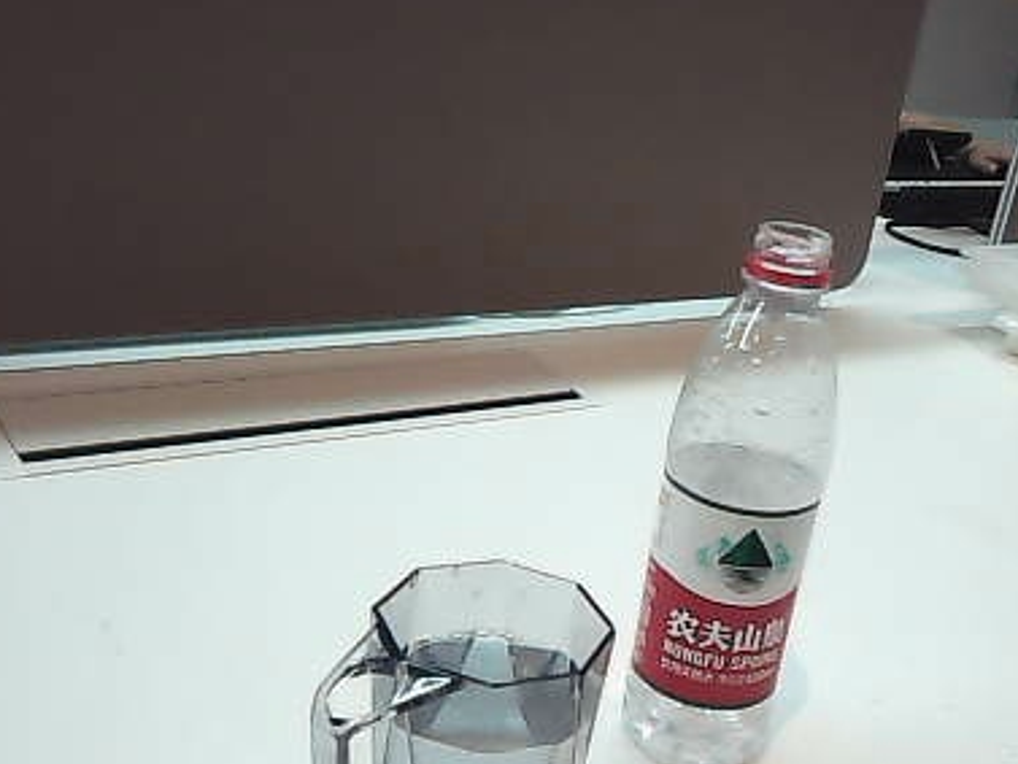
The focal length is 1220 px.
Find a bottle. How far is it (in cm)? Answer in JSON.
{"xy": [754, 417], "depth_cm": 45.7}
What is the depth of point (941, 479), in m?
0.87
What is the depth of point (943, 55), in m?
1.59
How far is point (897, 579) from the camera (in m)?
0.72
